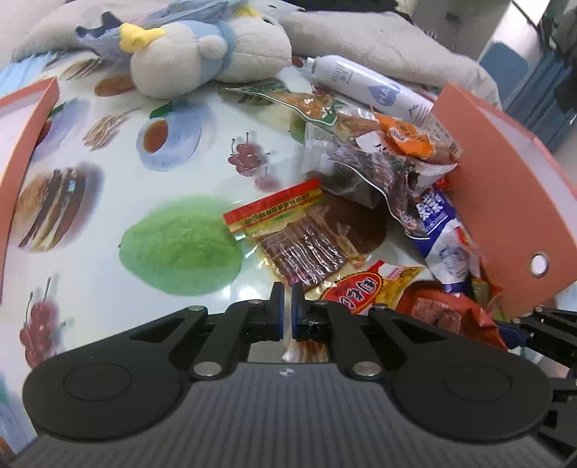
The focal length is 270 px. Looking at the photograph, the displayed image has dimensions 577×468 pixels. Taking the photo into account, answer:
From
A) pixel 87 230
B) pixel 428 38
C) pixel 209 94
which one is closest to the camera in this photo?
pixel 87 230

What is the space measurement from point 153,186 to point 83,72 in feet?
1.05

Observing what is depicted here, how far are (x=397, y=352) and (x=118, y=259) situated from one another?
180mm

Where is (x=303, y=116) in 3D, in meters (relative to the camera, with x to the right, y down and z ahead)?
(0.017, -0.118, 0.277)

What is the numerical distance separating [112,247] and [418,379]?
197 millimetres

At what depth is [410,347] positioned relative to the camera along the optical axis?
63mm

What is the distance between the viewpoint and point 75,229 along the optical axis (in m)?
0.16

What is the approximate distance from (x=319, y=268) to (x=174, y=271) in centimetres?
10.5

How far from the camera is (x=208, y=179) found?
22.9cm

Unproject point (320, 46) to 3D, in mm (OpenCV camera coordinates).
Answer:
(62, -340, 431)

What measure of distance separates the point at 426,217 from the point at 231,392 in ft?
0.78

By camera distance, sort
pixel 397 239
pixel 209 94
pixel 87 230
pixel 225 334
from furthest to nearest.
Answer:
pixel 209 94 → pixel 397 239 → pixel 87 230 → pixel 225 334

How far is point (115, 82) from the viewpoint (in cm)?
28.5

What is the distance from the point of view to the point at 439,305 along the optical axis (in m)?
0.14

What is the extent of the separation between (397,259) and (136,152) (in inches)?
10.44

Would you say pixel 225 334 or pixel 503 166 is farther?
pixel 503 166

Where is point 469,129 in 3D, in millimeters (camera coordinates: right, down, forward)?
(227, -121, 266)

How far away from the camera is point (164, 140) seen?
0.24 meters

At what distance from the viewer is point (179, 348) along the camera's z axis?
0.07 metres

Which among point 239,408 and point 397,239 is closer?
point 239,408

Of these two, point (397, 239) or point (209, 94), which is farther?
point (209, 94)

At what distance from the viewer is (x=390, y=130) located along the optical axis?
11.38 inches

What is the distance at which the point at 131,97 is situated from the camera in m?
0.27
